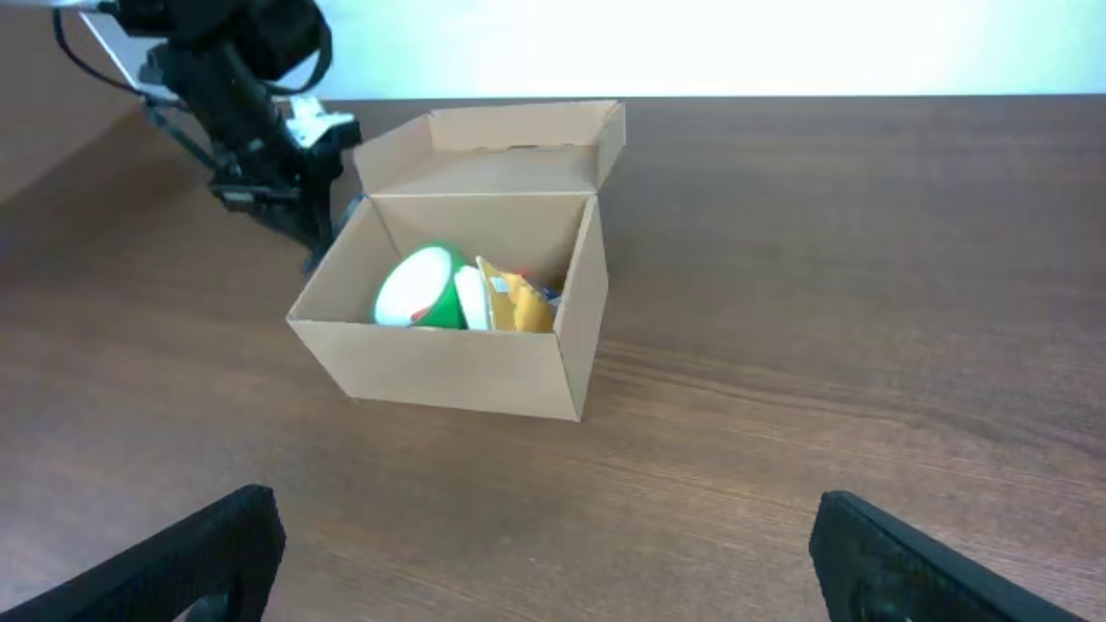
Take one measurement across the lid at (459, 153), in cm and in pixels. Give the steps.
Physical size ≈ 22.8 cm
Edge pixels: (355, 159), (622, 146)
Apparent size = √((622 − 355)² + (159 − 146)²) = 267 px
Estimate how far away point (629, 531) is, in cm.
34.3
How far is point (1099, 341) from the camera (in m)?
0.372
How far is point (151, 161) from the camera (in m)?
0.824
